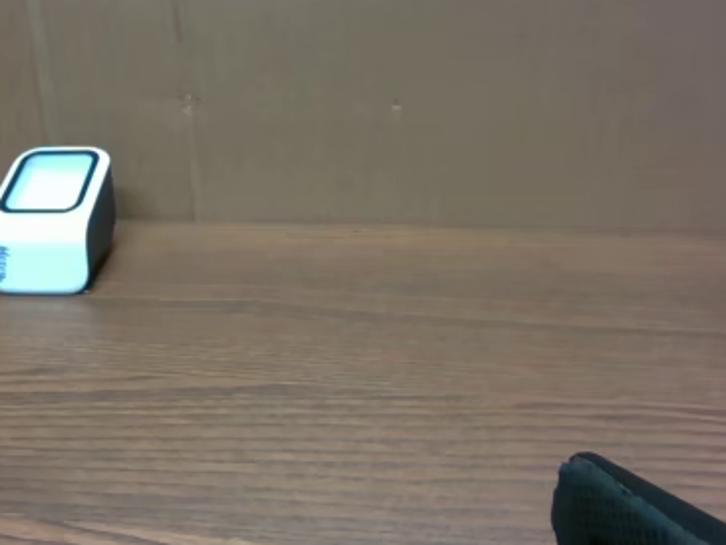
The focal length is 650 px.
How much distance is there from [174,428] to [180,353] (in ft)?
0.26

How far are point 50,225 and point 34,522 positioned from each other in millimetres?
250

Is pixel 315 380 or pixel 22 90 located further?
pixel 22 90

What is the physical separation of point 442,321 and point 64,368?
269mm

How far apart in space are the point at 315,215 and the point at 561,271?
0.23 m

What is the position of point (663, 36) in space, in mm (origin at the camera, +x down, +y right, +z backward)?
(-191, 239, -561)

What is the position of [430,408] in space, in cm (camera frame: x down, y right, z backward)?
(8.1, 3.8, -40.1)

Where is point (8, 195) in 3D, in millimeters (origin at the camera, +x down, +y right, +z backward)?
(-63, -292, -492)

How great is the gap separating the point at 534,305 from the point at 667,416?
0.431 ft

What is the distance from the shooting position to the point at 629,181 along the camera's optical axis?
0.62 m

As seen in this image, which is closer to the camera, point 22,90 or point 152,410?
point 152,410

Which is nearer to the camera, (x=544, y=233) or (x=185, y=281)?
(x=185, y=281)

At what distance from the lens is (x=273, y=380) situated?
1.357 ft

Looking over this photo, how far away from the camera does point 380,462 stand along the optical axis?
0.36 m

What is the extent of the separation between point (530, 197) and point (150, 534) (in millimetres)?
455

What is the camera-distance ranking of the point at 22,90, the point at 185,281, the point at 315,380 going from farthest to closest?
the point at 22,90, the point at 185,281, the point at 315,380

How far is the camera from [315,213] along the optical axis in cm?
63.5

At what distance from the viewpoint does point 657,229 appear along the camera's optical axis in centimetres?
63.8

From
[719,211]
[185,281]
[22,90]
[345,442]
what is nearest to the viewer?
[345,442]

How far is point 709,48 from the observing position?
566 millimetres

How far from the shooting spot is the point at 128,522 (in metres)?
0.30

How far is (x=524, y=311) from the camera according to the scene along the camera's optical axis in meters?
0.51

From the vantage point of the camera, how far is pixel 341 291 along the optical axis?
1.716 ft
